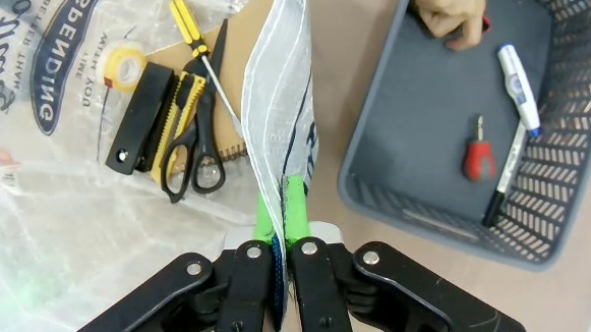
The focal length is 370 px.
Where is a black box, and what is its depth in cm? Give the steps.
Position in the image: (140, 118)
Opposite edges: (124, 173), (160, 65)
Size in the image = sqrt((160 - 124)^2 + (173 - 65)^2) = 114 px
Real size: about 10.9 cm
Distance from the camera = focal length * real size / size in the image = 370 * 10.9 / 114 = 35.4 cm
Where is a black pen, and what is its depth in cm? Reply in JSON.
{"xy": [505, 179], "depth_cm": 36.2}
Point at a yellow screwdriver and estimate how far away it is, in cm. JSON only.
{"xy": [191, 26], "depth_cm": 33.4}
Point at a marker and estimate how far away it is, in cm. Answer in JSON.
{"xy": [518, 88], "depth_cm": 35.1}
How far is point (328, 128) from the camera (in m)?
0.396
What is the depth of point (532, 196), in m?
0.322
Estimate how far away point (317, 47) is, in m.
0.409
